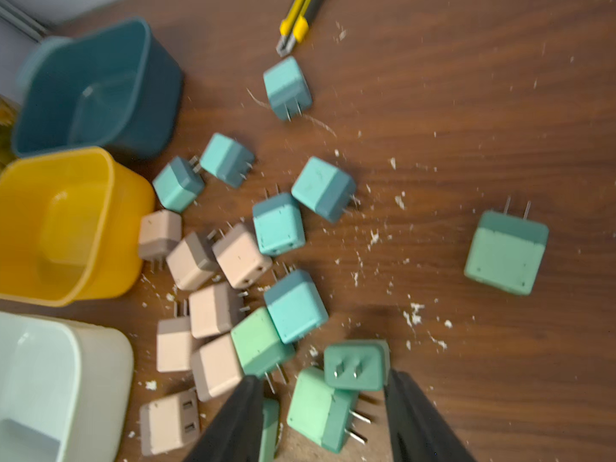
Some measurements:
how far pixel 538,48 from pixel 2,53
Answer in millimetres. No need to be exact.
922
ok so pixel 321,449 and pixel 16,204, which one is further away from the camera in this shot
pixel 16,204
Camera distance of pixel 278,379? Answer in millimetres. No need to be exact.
267
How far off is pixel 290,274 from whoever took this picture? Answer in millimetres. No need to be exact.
261
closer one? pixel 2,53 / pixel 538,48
pixel 538,48
